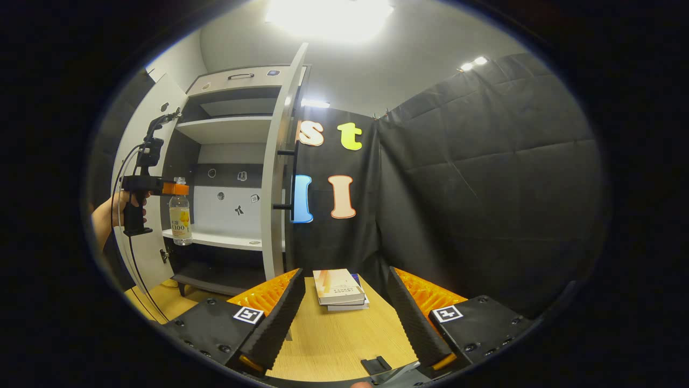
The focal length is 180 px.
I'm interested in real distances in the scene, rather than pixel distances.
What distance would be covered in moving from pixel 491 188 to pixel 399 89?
133.5 centimetres

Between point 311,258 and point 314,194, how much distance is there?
425 millimetres

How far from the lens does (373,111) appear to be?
1291 mm

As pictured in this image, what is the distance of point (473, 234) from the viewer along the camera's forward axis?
579 mm

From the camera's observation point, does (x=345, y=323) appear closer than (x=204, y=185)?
Yes

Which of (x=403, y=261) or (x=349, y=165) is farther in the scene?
(x=349, y=165)

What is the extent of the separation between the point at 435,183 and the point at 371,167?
1.716ft

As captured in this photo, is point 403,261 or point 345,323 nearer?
point 345,323

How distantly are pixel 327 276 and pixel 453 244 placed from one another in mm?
614

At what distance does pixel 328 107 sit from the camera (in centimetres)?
121.3

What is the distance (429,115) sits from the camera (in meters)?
0.807

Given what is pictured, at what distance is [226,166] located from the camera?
60.6 centimetres

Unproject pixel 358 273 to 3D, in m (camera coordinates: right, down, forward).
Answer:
(0.093, 0.571, 1.041)

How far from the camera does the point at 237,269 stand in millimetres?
594

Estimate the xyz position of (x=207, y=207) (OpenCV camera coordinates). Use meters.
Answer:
(-0.610, 0.050, 0.580)

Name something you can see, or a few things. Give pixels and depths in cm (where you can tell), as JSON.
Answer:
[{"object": "shelf", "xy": [220, 241], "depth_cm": 42.9}, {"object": "bottle", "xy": [181, 213]}, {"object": "table", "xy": [334, 345]}, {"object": "cabinet", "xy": [237, 113], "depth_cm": 59.9}]

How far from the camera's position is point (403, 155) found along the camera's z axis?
0.996m

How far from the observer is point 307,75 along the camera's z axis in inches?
18.62
